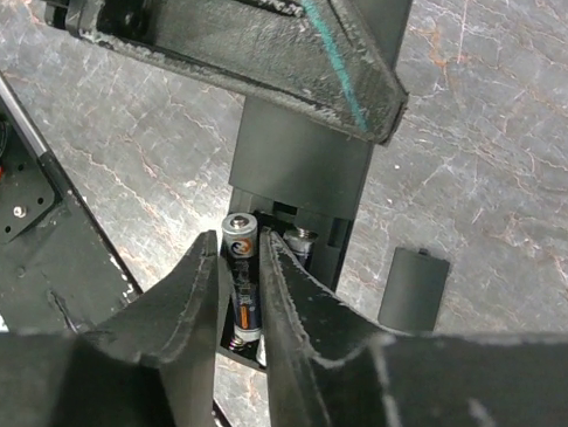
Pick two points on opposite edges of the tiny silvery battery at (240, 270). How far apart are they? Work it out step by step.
True size: about 3.7 cm
Edge pixels: (239, 213), (243, 340)
Size in the image = sqrt((243 - 239)^2 + (340 - 213)^2) = 127 px
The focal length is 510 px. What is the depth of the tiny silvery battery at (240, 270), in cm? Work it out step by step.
Depth = focal length * true size / size in the image = 510 * 3.7 / 127 = 14.9 cm
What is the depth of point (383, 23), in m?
0.128
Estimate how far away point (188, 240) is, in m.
0.412
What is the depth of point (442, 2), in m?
0.395
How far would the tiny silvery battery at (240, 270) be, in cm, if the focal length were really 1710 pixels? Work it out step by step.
Depth = focal length * true size / size in the image = 1710 * 3.7 / 127 = 49.8 cm
